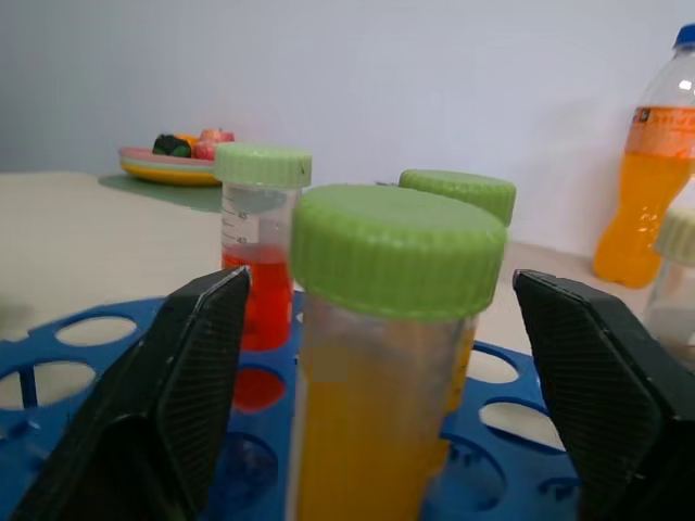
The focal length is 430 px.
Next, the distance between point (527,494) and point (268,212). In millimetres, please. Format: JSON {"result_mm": 109}
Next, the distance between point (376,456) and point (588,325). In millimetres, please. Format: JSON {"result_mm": 41}
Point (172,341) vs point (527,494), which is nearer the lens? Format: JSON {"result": "point (172,341)"}
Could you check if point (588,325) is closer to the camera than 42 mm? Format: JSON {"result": false}
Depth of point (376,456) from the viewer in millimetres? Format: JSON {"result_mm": 67}
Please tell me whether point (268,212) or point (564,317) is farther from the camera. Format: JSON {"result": "point (268,212)"}
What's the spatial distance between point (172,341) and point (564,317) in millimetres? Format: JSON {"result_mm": 67}
